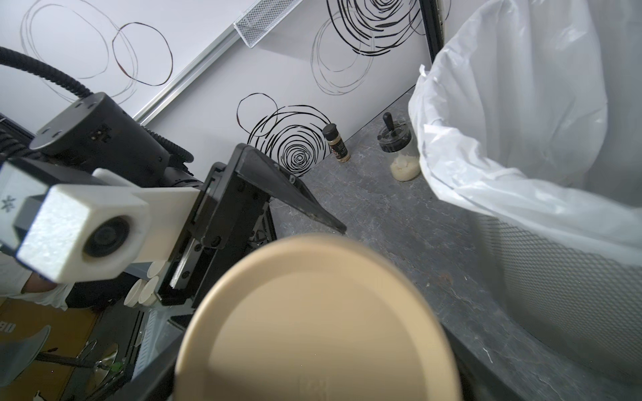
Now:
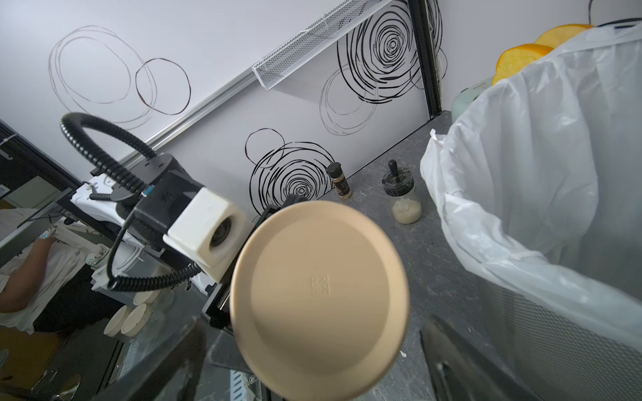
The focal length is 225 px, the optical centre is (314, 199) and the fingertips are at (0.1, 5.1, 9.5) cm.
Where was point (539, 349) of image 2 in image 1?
[526, 283]
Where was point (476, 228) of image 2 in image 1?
[451, 153]
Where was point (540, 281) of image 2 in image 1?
[513, 198]
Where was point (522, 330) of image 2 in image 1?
[511, 267]
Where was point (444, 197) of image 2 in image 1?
[423, 130]
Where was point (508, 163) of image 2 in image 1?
[505, 94]
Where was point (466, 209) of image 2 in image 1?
[444, 136]
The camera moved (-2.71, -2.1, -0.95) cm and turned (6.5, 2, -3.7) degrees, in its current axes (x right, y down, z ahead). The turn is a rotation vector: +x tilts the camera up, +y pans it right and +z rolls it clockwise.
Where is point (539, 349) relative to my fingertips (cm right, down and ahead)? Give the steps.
In image 1: (526, 283)
Lens distortion: small, but non-square pixels can throw off triangulation
Depth ≈ 18.1 cm
Right of the camera ≈ 18.2 cm
Down from the camera ≈ 11.3 cm
Offset = (right, down, depth) − fingertips = (18.2, 11.3, 18.1) − (0.1, 5.1, 9.5) = (18.1, 6.2, 8.6) cm
Between the fingers? no
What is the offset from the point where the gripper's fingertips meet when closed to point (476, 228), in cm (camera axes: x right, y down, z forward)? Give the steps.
In image 1: (451, 153)
Lens distortion: small, but non-square pixels can throw off triangulation
Depth ≈ 13.9 cm
Right of the camera ≈ 10.0 cm
Down from the camera ≈ 1.6 cm
Offset = (right, down, depth) − fingertips = (10.0, 1.6, 13.9) − (0.1, 5.1, 9.5) = (9.9, -3.5, 4.4) cm
Between the fingers? no
